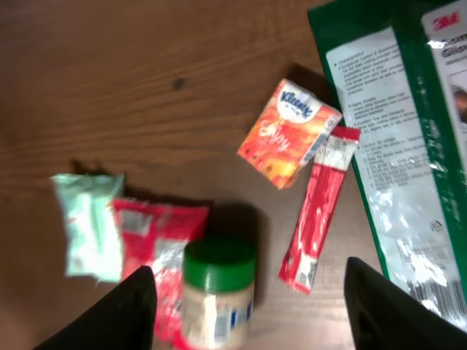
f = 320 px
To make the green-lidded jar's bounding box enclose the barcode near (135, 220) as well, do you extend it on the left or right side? left
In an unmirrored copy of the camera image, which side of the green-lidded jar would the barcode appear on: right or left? left
